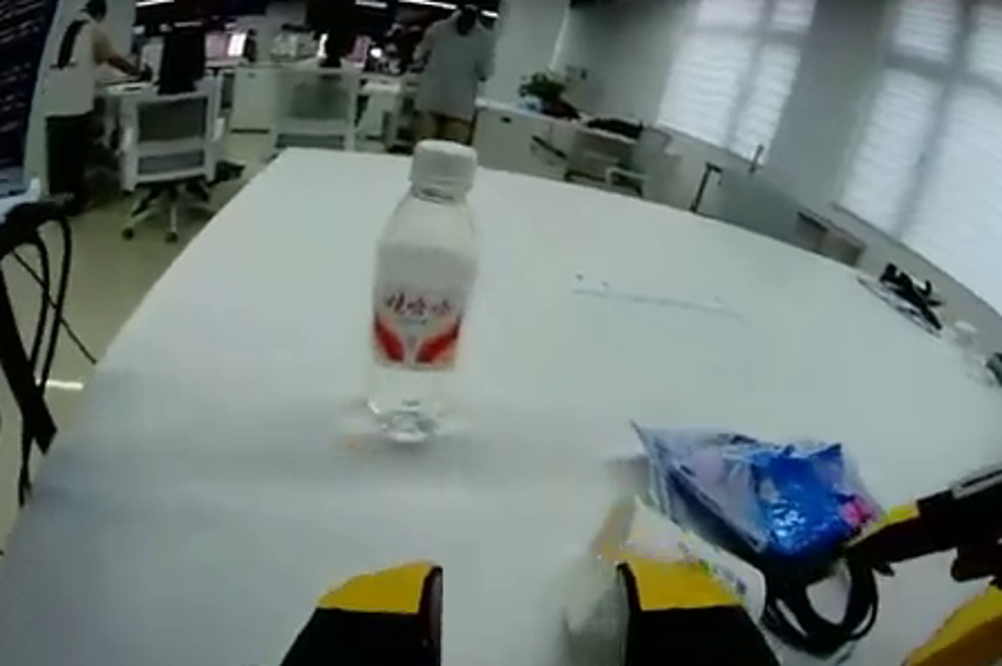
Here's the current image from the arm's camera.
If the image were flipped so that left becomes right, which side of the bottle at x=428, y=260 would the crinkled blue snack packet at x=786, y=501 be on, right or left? left
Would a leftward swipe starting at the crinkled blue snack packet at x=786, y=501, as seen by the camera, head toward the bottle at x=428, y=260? yes
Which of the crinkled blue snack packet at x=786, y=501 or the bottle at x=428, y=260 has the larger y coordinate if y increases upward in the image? the bottle
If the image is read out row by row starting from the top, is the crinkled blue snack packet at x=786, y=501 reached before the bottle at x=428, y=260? no
